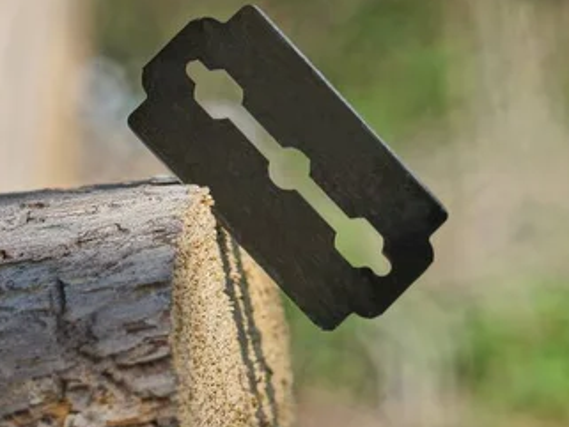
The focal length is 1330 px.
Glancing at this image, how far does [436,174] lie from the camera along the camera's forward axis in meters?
5.14

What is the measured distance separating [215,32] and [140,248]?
0.25 metres

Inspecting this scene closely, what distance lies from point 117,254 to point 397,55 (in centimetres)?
485

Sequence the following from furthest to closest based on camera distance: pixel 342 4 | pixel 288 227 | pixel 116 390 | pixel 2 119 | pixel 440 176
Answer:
1. pixel 342 4
2. pixel 440 176
3. pixel 2 119
4. pixel 288 227
5. pixel 116 390

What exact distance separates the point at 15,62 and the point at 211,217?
2928mm

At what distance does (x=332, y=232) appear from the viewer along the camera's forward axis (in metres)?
1.24

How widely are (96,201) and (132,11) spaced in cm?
535

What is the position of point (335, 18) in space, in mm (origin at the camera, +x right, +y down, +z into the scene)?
(236, -898, 6102)

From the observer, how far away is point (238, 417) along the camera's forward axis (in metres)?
1.18

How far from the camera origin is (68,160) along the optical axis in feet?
14.7

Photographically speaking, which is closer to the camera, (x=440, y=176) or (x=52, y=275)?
(x=52, y=275)

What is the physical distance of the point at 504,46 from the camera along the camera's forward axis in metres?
5.45

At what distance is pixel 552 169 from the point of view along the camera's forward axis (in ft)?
17.0

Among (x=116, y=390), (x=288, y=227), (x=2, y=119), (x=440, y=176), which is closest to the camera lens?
(x=116, y=390)

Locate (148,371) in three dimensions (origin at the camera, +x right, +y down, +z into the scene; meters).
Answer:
(-0.10, 0.11, 0.97)

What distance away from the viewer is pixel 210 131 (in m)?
1.25

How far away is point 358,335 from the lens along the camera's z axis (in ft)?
13.5

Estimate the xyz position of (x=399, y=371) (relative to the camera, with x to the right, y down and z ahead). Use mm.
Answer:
(347, 475, 4019)

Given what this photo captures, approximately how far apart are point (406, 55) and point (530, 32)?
55 centimetres

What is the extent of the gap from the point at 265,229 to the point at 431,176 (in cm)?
396

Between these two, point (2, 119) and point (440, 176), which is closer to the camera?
point (2, 119)

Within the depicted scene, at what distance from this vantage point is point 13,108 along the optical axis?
3.98 meters

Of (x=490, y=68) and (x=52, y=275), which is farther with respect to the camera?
(x=490, y=68)
